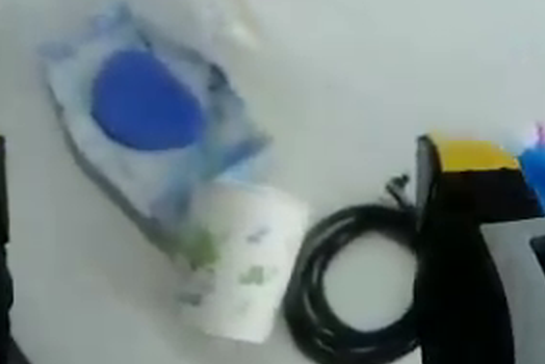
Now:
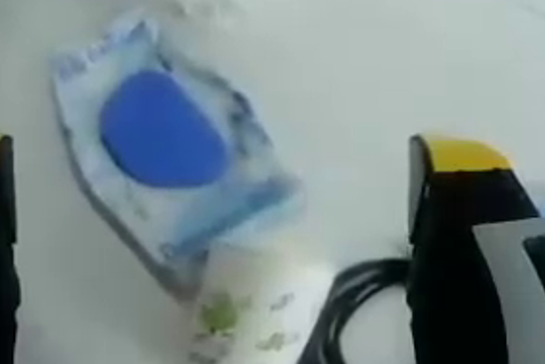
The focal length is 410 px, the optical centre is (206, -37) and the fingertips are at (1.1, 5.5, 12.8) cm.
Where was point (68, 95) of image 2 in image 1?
[59, 75]
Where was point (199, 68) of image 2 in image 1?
[178, 46]
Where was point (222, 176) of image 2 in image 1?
[201, 137]
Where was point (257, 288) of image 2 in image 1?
[234, 223]
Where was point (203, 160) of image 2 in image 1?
[182, 124]
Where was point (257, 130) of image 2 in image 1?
[232, 96]
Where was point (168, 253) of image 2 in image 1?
[153, 207]
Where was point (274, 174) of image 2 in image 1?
[249, 133]
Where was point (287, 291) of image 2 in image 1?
[263, 225]
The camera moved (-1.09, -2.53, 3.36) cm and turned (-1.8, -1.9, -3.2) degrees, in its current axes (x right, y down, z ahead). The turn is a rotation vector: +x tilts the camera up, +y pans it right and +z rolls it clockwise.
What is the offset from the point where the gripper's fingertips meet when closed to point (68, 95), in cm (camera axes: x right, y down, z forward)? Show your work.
In image 1: (59, 75)
Lens distortion: large, but it has little effect on this depth
With the camera's turn undone = (59, 75) rotated by (1.8, 1.9, 3.2) degrees = (70, 52)
Parallax in y = 52 - 95 = -43 px
Pixels from centre = 52 - (-37) = 89 px
Depth = (focal length * move down - pixels from centre * move ahead) / parallax = (410 * (-2.53) - 89 * 3.36) / (-43) = (-1037.3 - 299.04) / (-43) = -1336.34 / (-43) = 31.1 cm
Right of the camera ~ -11.4 cm
Down from the camera ~ 10.9 cm
Offset = (right, down, depth) - fingertips = (-11.4, 10.9, 31.1) - (1.1, 5.5, 12.8) = (-12.5, 5.4, 18.3) cm
Between the fingers? no
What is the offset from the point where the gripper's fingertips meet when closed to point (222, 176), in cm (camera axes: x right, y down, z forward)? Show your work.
In image 1: (201, 137)
Lens distortion: too large to triangulate
Estimated depth ~ 24.4 cm
Right of the camera ~ 1.0 cm
Down from the camera ~ 14.0 cm
Offset = (right, down, depth) - fingertips = (1.0, 14.0, 24.4) - (1.1, 5.5, 12.8) = (-0.1, 8.5, 11.6) cm
Between the fingers? no
